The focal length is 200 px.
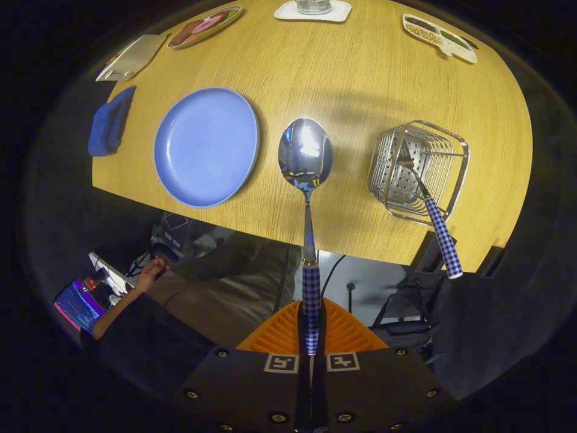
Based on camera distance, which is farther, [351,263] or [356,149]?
[351,263]

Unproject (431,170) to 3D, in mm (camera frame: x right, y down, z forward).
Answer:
(197, -78, 215)

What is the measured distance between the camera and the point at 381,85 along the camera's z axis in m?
0.191

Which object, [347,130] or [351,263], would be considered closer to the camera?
[347,130]

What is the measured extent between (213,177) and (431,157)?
326 millimetres

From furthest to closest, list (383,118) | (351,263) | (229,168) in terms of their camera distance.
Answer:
(351,263)
(229,168)
(383,118)

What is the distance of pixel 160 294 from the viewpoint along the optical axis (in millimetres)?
286

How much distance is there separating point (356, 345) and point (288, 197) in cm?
23.9

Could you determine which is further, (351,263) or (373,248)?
(351,263)

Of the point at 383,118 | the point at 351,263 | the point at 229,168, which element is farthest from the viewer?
the point at 351,263

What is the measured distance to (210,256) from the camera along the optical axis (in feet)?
1.651

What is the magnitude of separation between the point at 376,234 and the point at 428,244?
0.091 m

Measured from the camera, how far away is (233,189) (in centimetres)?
27.2

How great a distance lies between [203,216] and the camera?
33.2 cm

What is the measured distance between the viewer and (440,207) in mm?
232

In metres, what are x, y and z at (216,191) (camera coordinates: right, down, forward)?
(-0.112, -0.045, 0.291)

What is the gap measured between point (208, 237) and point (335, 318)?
1.332m

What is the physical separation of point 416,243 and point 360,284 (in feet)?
3.716

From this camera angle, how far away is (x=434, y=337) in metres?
0.641

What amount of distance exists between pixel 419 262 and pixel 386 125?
0.249 metres

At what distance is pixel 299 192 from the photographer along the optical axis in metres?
0.280

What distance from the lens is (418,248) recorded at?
26.9 cm

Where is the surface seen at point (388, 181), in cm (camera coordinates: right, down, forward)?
(8.5, -3.5, 15.3)
